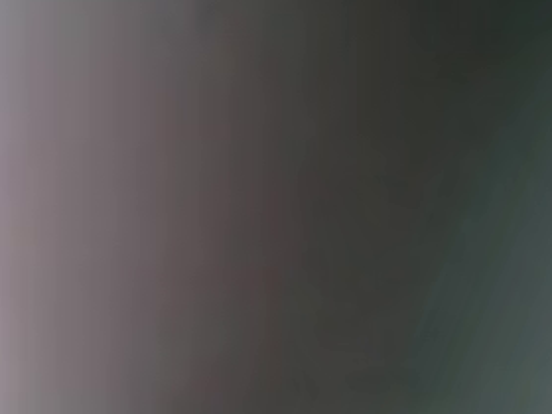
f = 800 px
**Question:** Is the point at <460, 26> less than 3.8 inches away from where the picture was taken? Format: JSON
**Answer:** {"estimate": true}

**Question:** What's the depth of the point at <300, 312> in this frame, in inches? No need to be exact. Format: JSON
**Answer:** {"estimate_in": 2}

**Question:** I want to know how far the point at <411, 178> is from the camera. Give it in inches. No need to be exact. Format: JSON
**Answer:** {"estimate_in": 2}

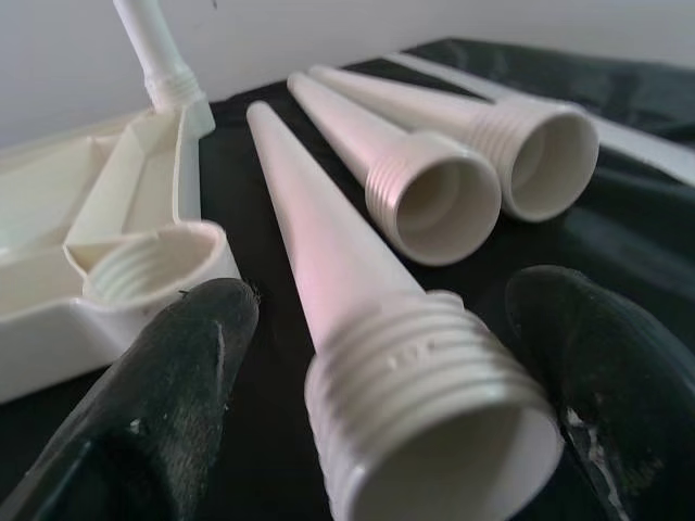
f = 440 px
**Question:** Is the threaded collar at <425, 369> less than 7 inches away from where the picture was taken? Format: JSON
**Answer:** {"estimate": true}

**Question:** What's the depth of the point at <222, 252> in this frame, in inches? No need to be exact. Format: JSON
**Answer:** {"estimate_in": 6}

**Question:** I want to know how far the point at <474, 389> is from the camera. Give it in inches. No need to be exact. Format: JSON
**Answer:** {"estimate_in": 3}

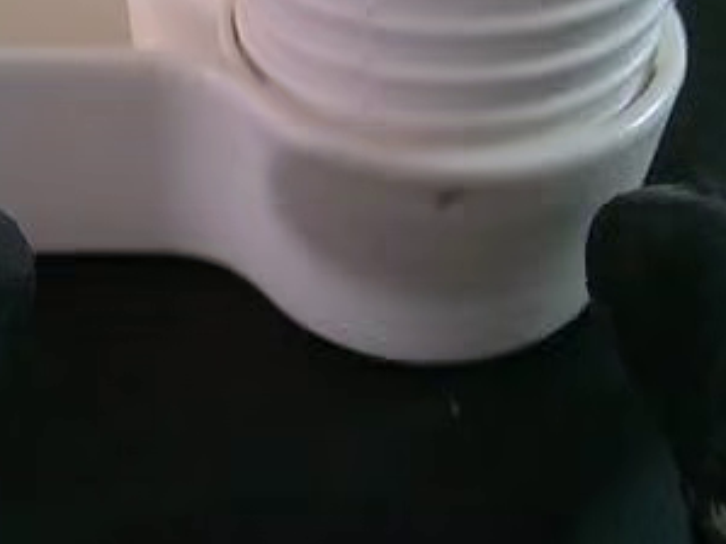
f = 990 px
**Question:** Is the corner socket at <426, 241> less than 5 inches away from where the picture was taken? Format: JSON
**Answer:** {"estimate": true}

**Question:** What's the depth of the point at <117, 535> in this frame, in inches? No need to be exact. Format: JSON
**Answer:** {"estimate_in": 4}

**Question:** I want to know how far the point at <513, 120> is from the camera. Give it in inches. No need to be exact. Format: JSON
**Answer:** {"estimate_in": 4}

